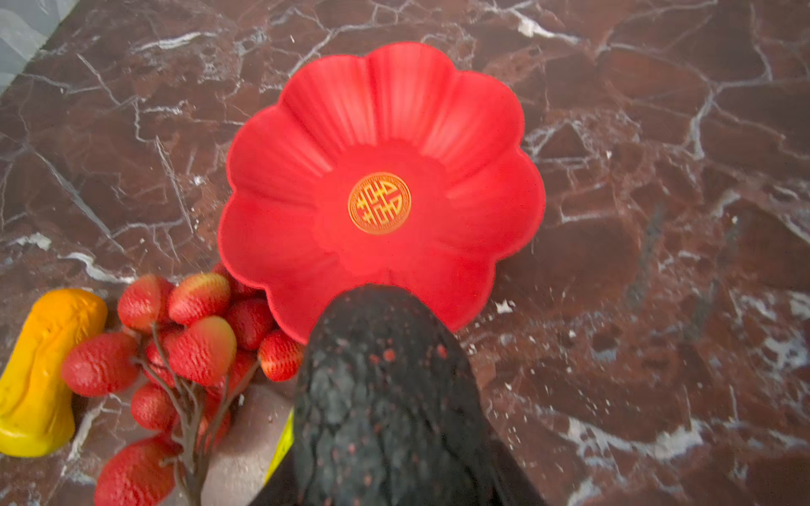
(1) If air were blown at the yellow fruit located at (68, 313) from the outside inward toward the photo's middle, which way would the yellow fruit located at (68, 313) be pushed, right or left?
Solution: right
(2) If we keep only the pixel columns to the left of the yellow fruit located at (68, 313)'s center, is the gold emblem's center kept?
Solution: no
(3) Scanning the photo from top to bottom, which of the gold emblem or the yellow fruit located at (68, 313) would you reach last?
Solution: the yellow fruit
